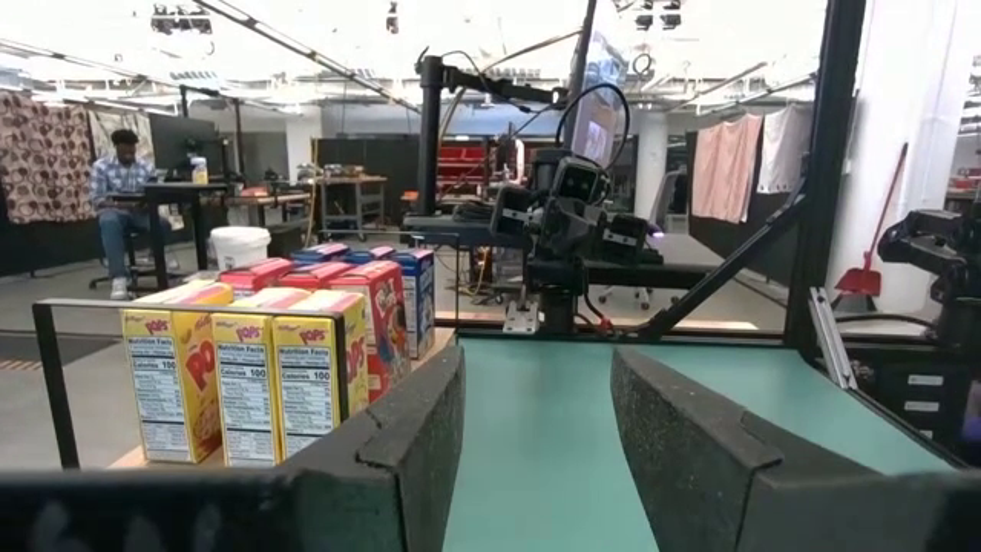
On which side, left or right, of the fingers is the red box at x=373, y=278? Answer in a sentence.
To center on the red box at x=373, y=278, the arm must translate left.
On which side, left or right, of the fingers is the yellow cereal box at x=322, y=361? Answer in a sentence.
To center on the yellow cereal box at x=322, y=361, the arm must translate left.
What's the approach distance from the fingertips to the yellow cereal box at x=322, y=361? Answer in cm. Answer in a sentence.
The forward distance from the fingertips along the approach axis to the yellow cereal box at x=322, y=361 is 19.7 cm.
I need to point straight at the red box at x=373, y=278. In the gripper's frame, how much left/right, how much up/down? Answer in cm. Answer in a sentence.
To line the gripper up with the red box at x=373, y=278 in its own frame, it should move 12.2 cm to the left and 9.7 cm down.
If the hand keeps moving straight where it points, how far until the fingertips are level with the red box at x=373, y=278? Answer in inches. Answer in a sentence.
In the pointing direction, the distance still to close between the jaws and the red box at x=373, y=278 is 12.9 in.
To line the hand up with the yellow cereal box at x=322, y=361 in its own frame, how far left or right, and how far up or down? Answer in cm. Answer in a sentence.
To line the gripper up with the yellow cereal box at x=322, y=361 in its own frame, it should move 12.6 cm to the left and 10.8 cm down.
